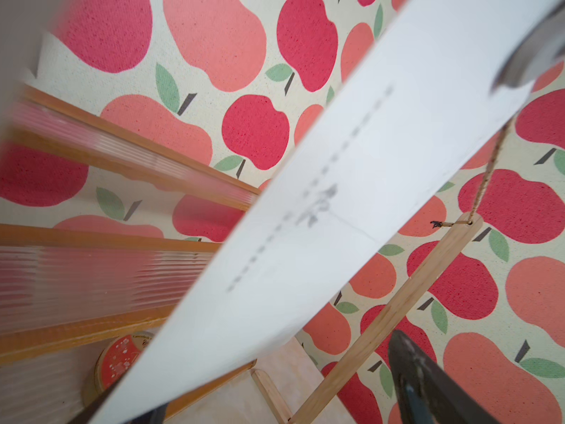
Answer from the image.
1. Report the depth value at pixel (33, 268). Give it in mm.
223
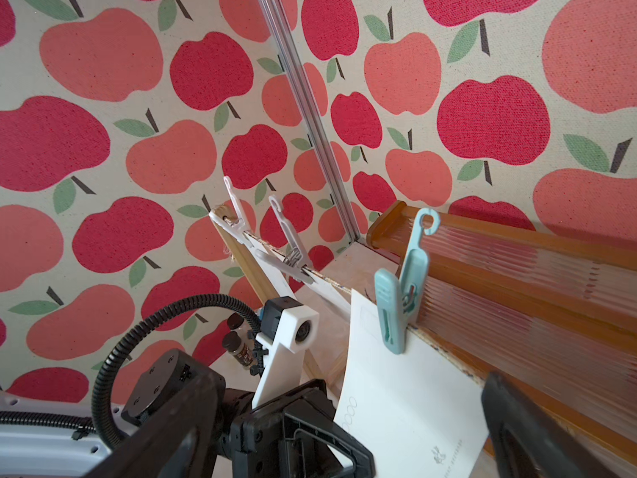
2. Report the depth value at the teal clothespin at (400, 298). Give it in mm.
140
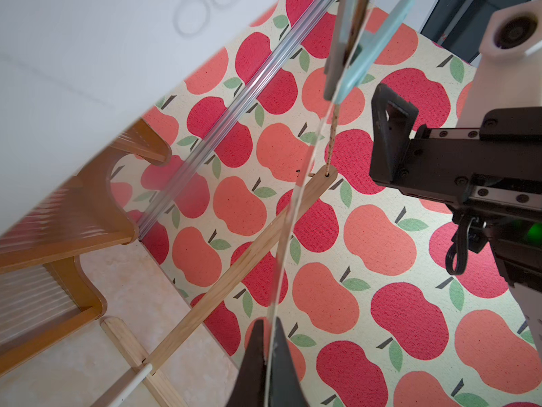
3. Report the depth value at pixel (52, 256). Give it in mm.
254
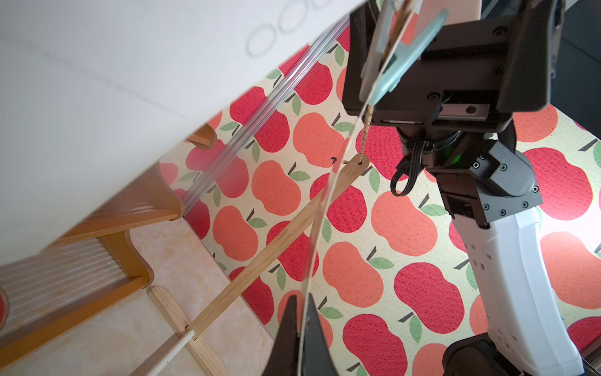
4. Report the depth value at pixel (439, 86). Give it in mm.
137
